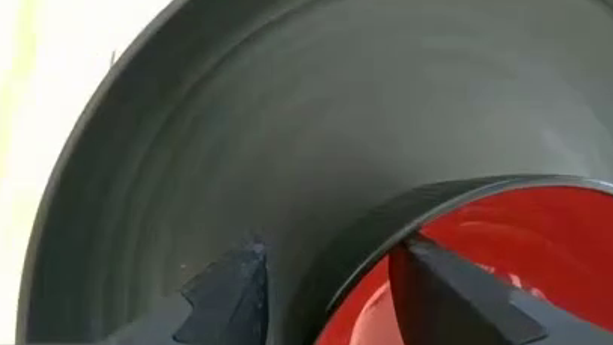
Prompt: pixel x=107, y=261 vs pixel x=423, y=26, which is further away
Answer in a sentence.
Response: That's pixel x=423, y=26.

Prompt: How far back from the lens is pixel x=175, y=106? Roughly is fine. Answer in a sentence.
Response: Pixel x=175, y=106 sits about 0.13 metres away.

Prompt: Judging from the image, how far is pixel x=175, y=106 from pixel x=264, y=18? Roughly is fine. Tell me briefly.
Response: Looks like 0.03 metres.

Prompt: How far back from the lens is pixel x=377, y=183? Roughly is fine. Answer in a sentence.
Response: It's about 0.15 metres away.

Prompt: Depth check: is pixel x=264, y=18 in front of pixel x=446, y=180 from the camera's point of view? Write 1 for yes and 0 for no.
Response: 1

Prompt: What's the depth to pixel x=60, y=297? Roughly is fine. Tell me briefly.
Response: About 0.12 metres from the camera.

Prompt: What is the direct line distance between pixel x=107, y=261 and pixel x=377, y=183? Roughly is fine. Tell me briefly.
Response: Just about 0.08 metres.

